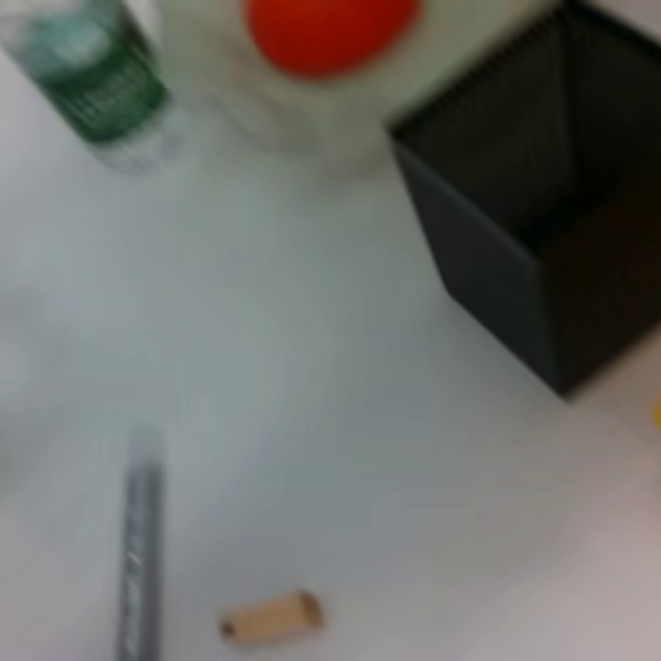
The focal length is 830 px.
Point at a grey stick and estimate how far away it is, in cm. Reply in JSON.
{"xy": [141, 558], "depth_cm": 33.3}
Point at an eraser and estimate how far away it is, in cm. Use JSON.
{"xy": [271, 617], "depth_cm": 30.5}
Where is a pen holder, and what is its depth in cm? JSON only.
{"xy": [558, 263], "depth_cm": 23.1}
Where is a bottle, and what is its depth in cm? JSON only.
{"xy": [97, 76], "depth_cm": 38.8}
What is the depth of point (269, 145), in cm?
41.4
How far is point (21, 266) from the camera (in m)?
0.439
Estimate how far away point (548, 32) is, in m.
0.263
